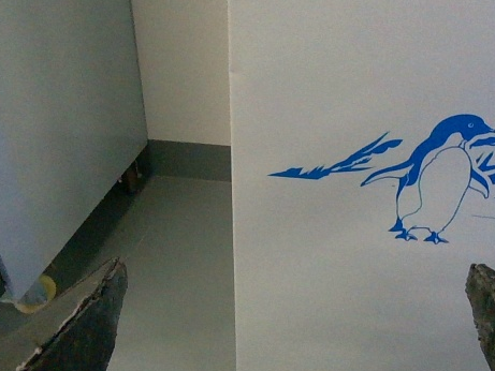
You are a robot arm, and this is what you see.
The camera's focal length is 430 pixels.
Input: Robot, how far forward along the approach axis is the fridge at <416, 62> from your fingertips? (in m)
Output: About 0.249 m.
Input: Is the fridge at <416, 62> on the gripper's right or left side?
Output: It's right for the fridge at <416, 62>.
